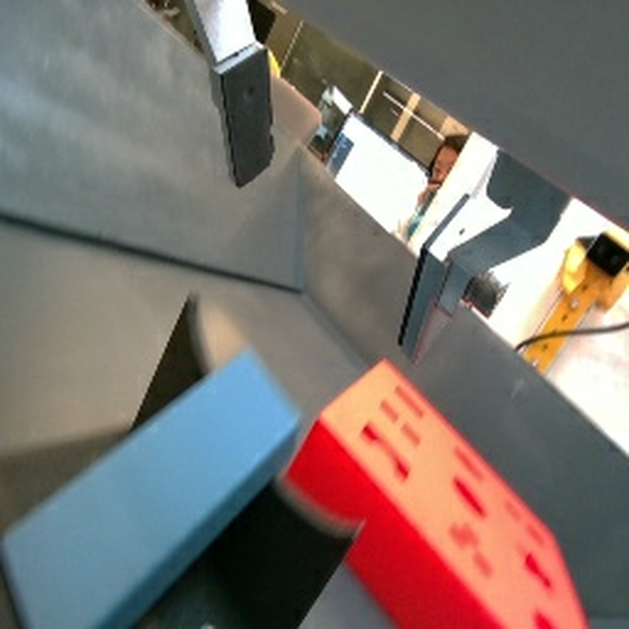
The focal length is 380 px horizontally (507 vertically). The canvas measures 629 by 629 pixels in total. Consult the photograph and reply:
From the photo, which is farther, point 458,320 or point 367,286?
point 367,286

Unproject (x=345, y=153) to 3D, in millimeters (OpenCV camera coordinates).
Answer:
(231, -734, 2330)

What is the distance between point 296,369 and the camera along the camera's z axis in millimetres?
424

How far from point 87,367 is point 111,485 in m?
0.119

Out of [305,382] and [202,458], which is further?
[305,382]

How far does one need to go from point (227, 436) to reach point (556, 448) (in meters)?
0.491

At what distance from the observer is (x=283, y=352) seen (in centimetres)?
43.4

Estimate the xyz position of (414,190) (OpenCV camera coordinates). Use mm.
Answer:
(576, -502, 2064)

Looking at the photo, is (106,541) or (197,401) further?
(197,401)

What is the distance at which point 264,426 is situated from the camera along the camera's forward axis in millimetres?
157

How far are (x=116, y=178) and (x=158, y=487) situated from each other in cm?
28.8

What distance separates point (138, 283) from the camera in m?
0.336

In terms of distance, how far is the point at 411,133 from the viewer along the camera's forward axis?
15.579ft

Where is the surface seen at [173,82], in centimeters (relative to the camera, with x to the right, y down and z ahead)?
(-15.2, -19.8, 43.3)

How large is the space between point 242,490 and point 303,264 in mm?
515

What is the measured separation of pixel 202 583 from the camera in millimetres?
176

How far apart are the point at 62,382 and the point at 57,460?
5.2cm

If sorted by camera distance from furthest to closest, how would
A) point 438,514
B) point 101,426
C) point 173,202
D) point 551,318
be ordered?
point 551,318, point 173,202, point 438,514, point 101,426

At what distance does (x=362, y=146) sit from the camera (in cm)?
227.7

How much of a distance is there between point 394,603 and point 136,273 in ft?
0.942

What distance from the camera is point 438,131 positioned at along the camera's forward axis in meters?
4.606

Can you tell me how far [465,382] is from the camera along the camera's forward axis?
1.755 ft

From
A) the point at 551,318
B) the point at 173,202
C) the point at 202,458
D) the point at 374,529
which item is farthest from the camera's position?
the point at 551,318
